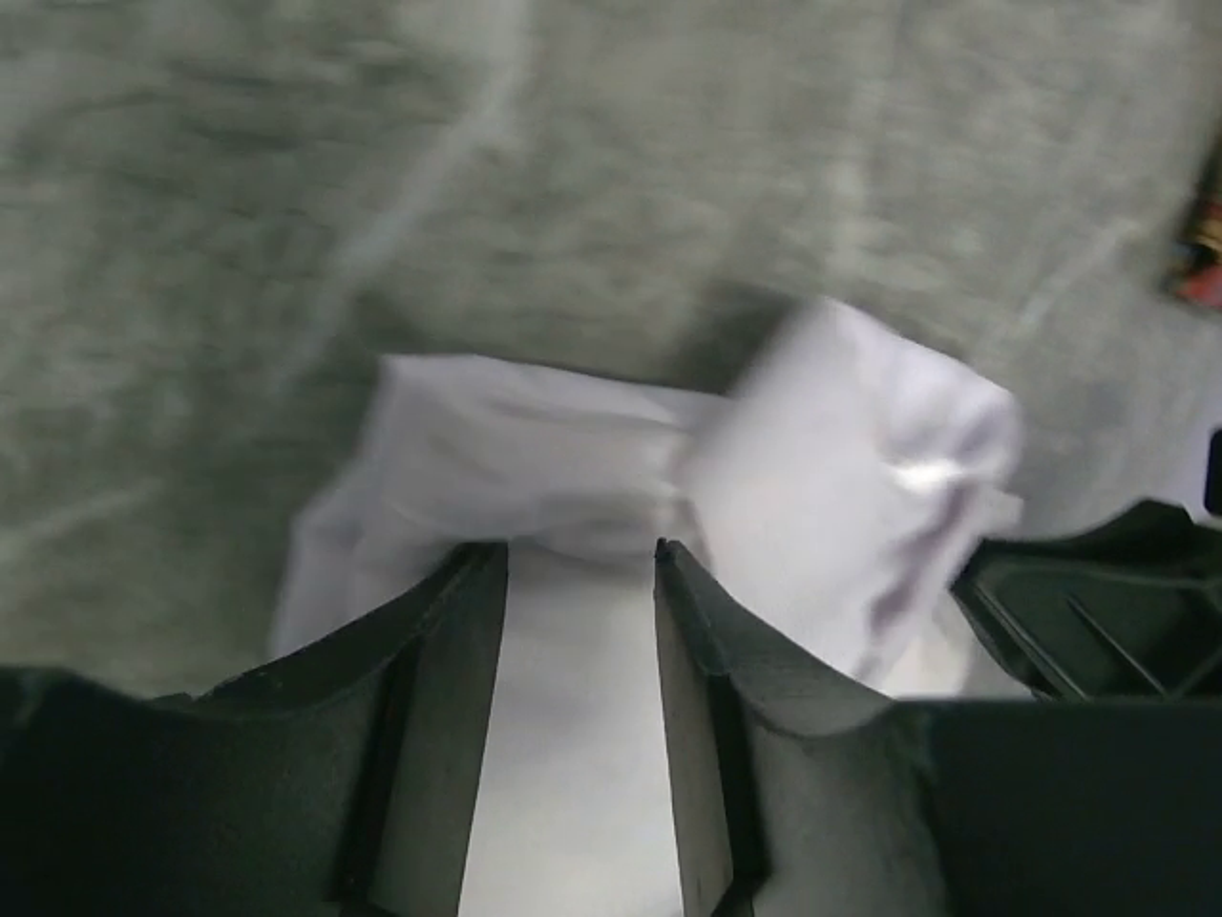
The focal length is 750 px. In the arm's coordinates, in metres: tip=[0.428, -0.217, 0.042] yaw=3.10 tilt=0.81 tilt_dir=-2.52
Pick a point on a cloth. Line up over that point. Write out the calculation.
Cloth: at (833, 488)
Going straight down, the gripper lands at: (539, 526)
Gap right in the picture ≈ 0.086 m
Gap up in the picture ≈ -0.011 m (measured parallel to the ground, though from here the point appears above the landing spot)
Picture right, in the arm's axes = (cos(yaw), sin(yaw)) = (cos(3.10), sin(3.10)) = (-0.999, 0.042)
Picture up, in the arm's axes = (-sin(yaw), cos(yaw)) = (-0.042, -0.999)
Move = gap right * picture right + gap up * picture up = 0.086 * (-0.999, 0.042) + (-0.011) * (-0.042, -0.999) = (-0.085, 0.015) m
Target = tip + move = (0.428, -0.217) + (-0.085, 0.015) = (0.343, -0.202) m
Distance to move = sqrt((-0.085)^2 + 0.015^2) = 0.086 m
Lined up before the move (within 0.02 m)? 0.086 >= 0.02, so no
